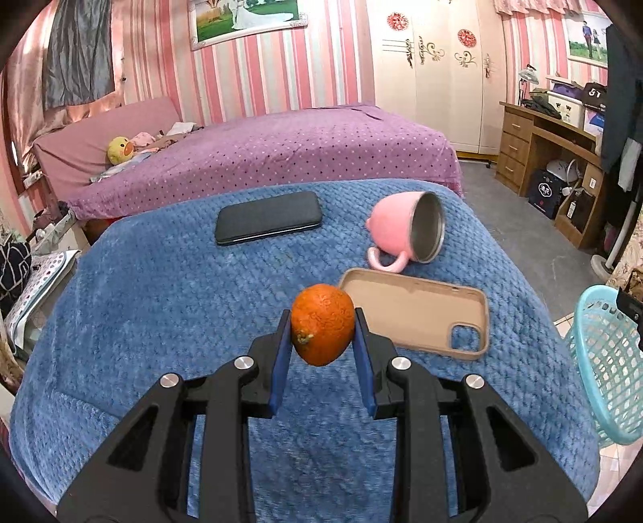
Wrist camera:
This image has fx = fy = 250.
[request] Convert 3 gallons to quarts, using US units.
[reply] 12 quarts
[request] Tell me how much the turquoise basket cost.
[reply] Can't tell from the photo
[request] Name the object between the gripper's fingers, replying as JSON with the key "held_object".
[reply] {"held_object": "orange"}
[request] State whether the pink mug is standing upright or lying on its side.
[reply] Lying on its side
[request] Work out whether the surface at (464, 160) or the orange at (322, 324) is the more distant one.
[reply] The surface at (464, 160).
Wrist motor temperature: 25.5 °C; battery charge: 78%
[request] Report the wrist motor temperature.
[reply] The wrist motor temperature is 25.5 °C.
